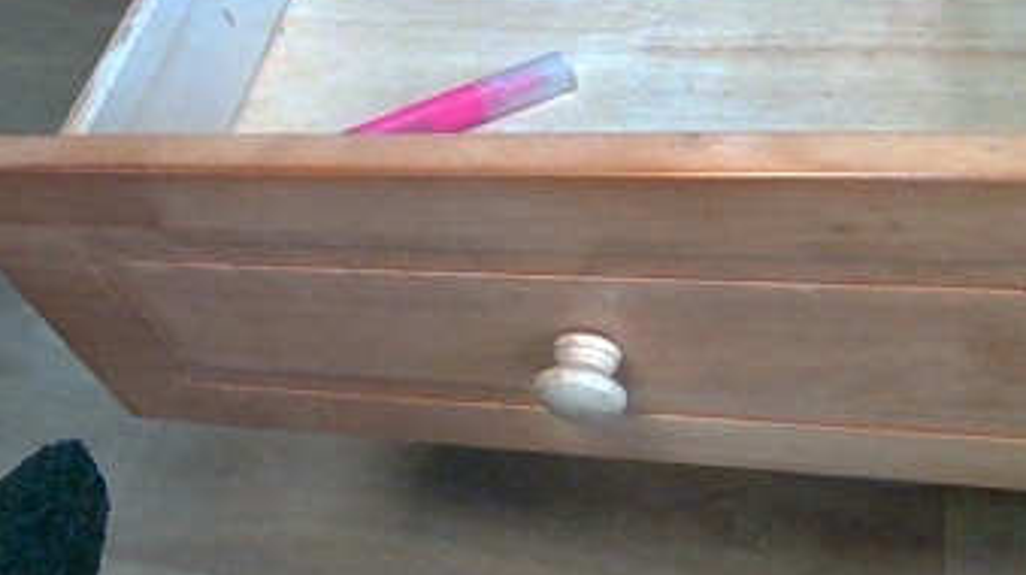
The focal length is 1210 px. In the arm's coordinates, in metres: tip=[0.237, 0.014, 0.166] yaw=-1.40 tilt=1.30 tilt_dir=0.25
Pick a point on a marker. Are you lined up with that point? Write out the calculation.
Marker: at (464, 101)
Where the gripper would land if lowered vertically: below the picture
Gap right in the picture ≈ -0.060 m
Gap up in the picture ≈ 0.278 m
Picture right, in the arm's axes = (cos(yaw), sin(yaw)) = (cos(-1.40), sin(-1.40)) = (0.170, -0.985)
Picture up, in the arm's axes = (-sin(yaw), cos(yaw)) = (0.985, 0.170)
Move = gap right × picture right + gap up × picture up = -0.060 × (0.170, -0.985) + 0.278 × (0.985, 0.170) = (0.264, 0.106) m
Goal = tip + move = (0.237, 0.014) + (0.264, 0.106) = (0.501, 0.120) m
Distance to move = √(0.264² + 0.106²) = 0.284 m
Lined up (within 0.02 m)? 0.284 ≥ 0.02, so no
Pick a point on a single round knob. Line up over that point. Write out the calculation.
Single round knob: at (585, 376)
Where the gripper would land if lowered vertically: below the picture
Gap right in the picture ≈ -0.021 m
Gap up in the picture ≈ 0.133 m
Picture right, in the arm's axes = (cos(yaw), sin(yaw)) = (cos(-1.40), sin(-1.40)) = (0.170, -0.985)
Picture up, in the arm's axes = (-sin(yaw), cos(yaw)) = (0.985, 0.170)
Move = gap right × picture right + gap up × picture up = -0.021 × (0.170, -0.985) + 0.133 × (0.985, 0.170) = (0.127, 0.043) m
Goal = tip + move = (0.237, 0.014) + (0.127, 0.043) = (0.364, 0.057) m
Distance to move = √(0.127² + 0.043²) = 0.134 m
Lined up already (within 0.02 m)? 0.134 ≥ 0.02, so no
